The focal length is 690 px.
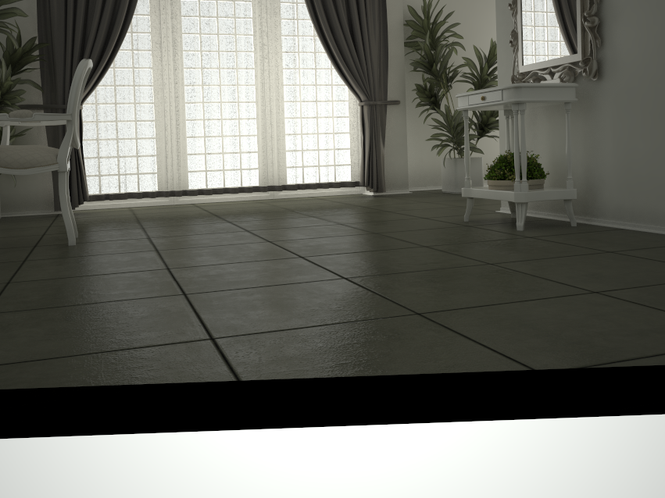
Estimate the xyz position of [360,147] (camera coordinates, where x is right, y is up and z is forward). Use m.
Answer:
(0.29, 1.04, 6.98)

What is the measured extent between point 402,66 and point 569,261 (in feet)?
15.5

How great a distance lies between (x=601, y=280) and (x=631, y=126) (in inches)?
62.5

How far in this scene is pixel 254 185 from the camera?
22.0ft

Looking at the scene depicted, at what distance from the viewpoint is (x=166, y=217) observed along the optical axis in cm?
540

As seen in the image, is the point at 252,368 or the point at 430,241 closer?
the point at 252,368

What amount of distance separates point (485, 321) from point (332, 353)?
0.48 metres

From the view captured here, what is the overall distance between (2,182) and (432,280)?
4.83 metres

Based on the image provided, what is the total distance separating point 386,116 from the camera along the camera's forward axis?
689cm

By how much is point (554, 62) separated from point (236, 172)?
11.1ft

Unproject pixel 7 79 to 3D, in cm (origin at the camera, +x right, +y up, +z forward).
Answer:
(-254, 132, 529)

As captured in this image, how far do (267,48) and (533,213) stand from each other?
3304 mm

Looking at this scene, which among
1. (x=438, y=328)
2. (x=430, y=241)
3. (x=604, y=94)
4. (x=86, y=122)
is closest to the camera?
(x=438, y=328)

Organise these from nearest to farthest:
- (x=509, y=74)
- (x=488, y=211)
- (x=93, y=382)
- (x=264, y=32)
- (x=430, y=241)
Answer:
1. (x=93, y=382)
2. (x=430, y=241)
3. (x=509, y=74)
4. (x=488, y=211)
5. (x=264, y=32)

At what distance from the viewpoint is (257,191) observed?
6722 millimetres

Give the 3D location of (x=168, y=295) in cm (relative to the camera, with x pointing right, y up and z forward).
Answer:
(-56, -16, 239)

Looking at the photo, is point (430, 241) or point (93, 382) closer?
point (93, 382)

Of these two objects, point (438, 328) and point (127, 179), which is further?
point (127, 179)

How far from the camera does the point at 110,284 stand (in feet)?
8.65

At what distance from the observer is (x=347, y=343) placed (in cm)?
173

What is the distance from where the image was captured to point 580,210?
13.3ft

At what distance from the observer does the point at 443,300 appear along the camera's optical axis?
2.16 m

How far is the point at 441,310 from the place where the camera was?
2.03 metres
